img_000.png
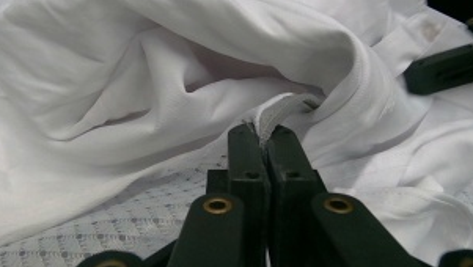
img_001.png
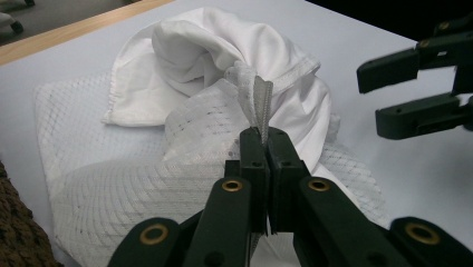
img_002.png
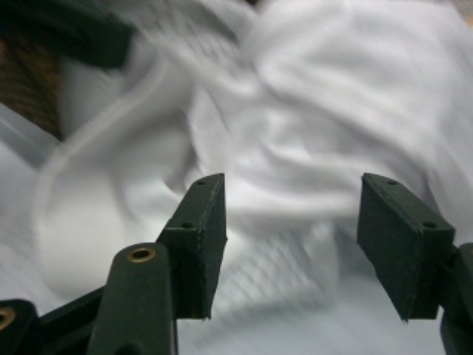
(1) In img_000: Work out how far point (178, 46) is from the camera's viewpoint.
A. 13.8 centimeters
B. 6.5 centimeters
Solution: A
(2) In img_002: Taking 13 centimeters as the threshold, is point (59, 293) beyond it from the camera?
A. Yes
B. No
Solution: A
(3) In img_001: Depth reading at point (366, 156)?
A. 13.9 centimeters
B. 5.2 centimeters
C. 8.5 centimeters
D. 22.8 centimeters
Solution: D
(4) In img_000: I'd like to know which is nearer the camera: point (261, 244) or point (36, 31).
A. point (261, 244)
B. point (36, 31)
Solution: A
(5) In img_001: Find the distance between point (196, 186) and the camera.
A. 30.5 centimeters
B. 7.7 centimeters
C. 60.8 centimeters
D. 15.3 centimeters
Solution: D
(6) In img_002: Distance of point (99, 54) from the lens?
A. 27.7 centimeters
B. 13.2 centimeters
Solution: B
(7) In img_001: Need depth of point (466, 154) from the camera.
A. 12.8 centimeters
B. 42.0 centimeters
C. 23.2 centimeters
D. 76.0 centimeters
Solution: C
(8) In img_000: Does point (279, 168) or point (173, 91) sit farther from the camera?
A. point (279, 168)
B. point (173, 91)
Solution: B
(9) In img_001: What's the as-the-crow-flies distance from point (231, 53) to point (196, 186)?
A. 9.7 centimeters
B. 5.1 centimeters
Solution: A
